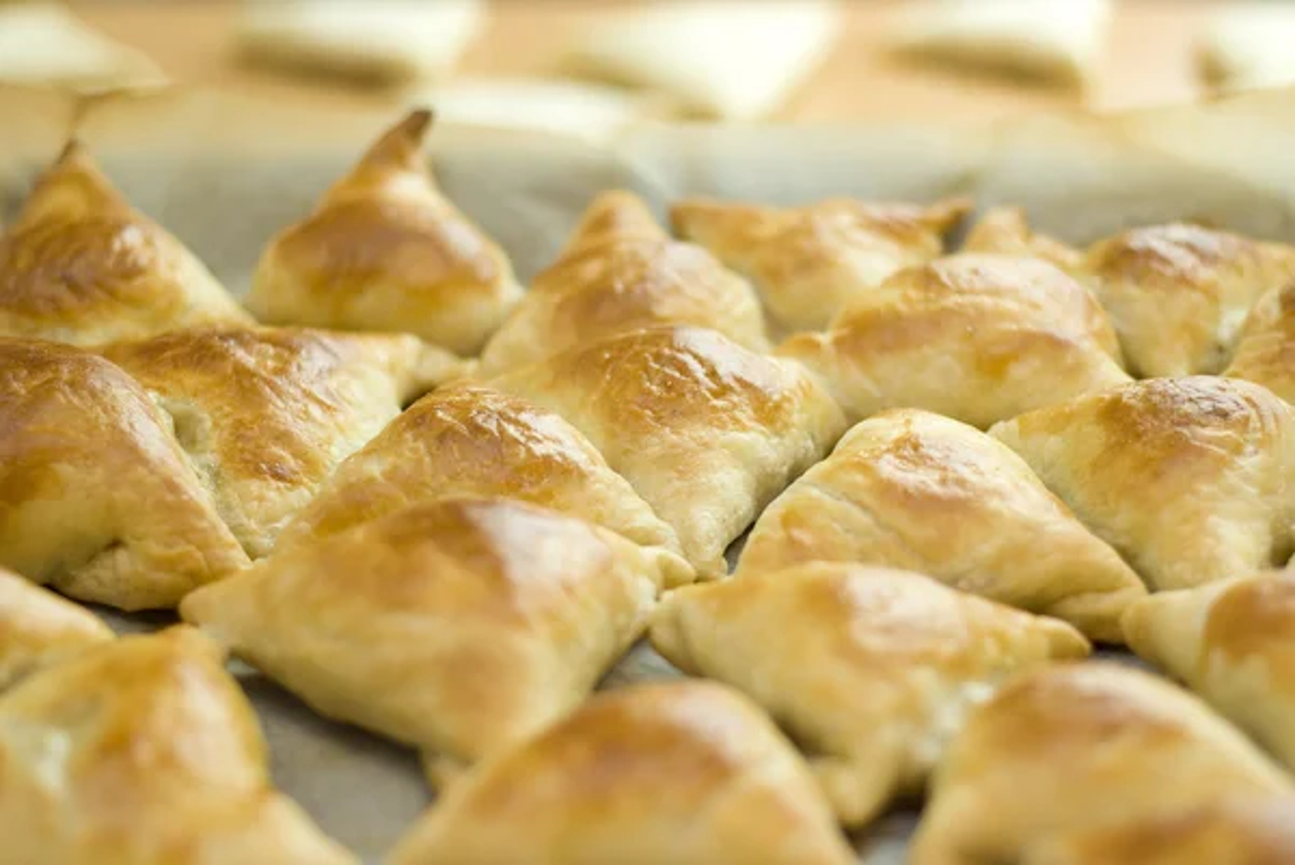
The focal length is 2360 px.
depth to the baked pastry seen at <467, 615> - 46 cm
